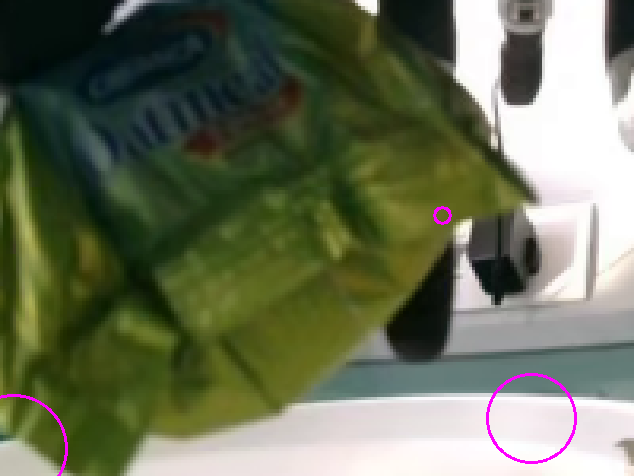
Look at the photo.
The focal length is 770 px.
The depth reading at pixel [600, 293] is 47 cm.
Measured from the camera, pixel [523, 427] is 25 cm away.
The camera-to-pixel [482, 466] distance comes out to 23 cm.
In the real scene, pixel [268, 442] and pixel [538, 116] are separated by 38 cm, point to point.
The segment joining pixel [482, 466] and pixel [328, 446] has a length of 7 cm.
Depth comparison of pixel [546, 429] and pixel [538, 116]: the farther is pixel [538, 116].
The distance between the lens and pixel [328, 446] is 28 cm.
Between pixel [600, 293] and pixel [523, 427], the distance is 25 cm.
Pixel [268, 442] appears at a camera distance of 30 cm.
